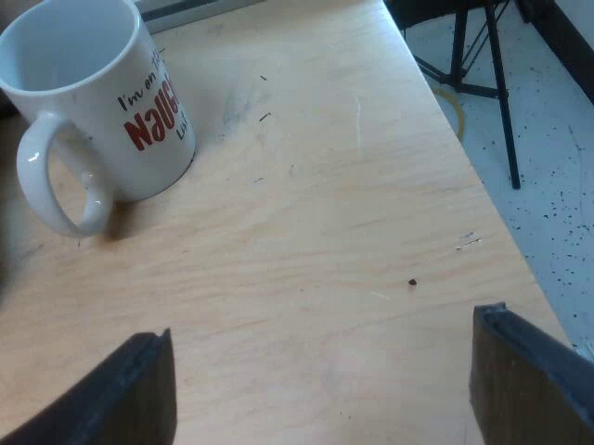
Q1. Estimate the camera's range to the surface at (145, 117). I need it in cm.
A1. 30.9 centimeters

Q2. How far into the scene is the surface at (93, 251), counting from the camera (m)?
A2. 0.338 meters

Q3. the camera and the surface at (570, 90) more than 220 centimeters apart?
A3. no

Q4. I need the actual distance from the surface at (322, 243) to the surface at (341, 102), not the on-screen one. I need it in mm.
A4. 108 millimeters

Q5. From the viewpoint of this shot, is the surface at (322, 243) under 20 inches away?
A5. yes

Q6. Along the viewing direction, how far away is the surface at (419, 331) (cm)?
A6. 28.2 centimeters

